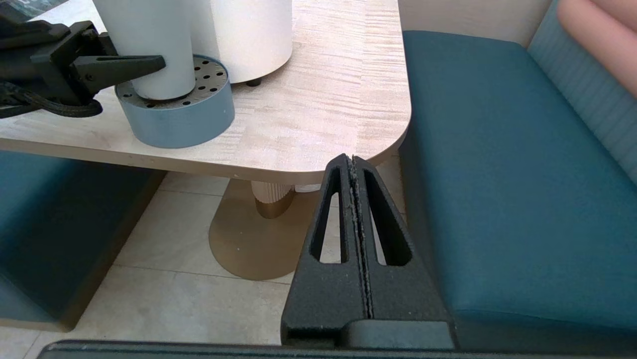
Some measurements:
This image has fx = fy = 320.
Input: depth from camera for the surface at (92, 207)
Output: The depth is 88.4 cm.
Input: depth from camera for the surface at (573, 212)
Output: The depth is 68.6 cm.
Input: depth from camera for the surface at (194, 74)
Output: The depth is 36.9 cm.
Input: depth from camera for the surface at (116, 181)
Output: The depth is 97.1 cm.
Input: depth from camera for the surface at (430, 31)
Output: The depth is 130.6 cm.
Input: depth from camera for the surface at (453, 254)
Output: The depth is 63.8 cm.
